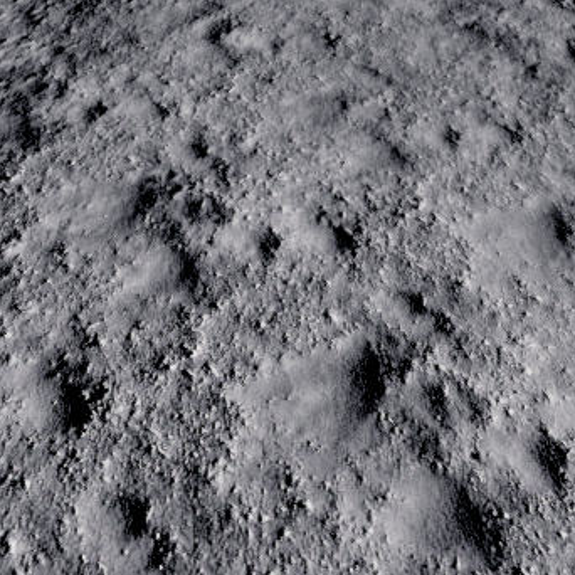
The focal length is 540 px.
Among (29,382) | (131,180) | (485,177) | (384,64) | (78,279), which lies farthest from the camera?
(384,64)

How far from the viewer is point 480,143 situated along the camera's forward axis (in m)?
9.50

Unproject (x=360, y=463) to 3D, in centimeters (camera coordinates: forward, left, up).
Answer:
(512, -71, -174)

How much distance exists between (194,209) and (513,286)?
4.31 meters

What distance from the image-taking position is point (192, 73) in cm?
1029

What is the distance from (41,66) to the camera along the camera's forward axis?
1001 centimetres

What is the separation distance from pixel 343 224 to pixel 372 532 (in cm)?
431

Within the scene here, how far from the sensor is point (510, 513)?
4921 millimetres

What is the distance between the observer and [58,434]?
16.3 feet

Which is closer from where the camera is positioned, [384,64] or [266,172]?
[266,172]

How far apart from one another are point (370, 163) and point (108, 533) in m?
6.61

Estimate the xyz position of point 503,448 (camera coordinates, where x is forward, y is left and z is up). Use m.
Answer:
(5.43, -2.16, -1.65)

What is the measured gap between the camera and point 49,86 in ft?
31.4

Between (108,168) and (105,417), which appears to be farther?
(108,168)

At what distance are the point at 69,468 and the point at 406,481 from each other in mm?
3209

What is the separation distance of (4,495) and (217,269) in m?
3.57

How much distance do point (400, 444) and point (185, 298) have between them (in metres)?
2.98

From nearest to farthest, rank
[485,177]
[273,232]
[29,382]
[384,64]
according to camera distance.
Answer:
[29,382], [273,232], [485,177], [384,64]

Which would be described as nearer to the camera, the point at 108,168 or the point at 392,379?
the point at 392,379

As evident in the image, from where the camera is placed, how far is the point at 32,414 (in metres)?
5.08

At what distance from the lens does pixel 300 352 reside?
6029 mm

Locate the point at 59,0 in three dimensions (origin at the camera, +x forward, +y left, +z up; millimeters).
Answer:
(11855, 4766, 5786)

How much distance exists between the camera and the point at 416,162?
8.96 meters
